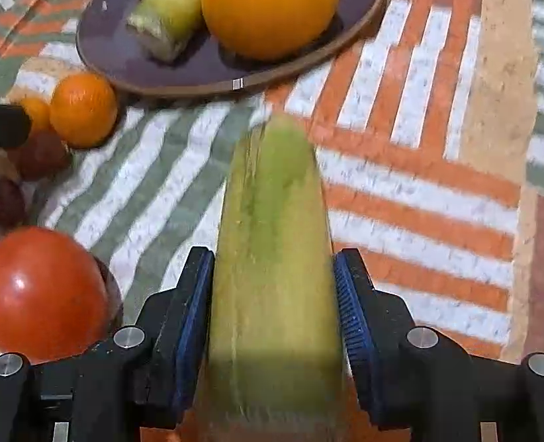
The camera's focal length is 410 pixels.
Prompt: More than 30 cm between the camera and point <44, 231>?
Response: no

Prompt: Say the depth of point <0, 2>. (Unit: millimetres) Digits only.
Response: 267

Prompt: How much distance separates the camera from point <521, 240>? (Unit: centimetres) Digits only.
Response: 14.1

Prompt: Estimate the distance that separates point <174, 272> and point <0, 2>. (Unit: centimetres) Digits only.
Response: 31.9

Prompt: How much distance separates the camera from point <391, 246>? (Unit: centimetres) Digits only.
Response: 14.4

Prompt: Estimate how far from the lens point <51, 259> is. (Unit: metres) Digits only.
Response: 0.119

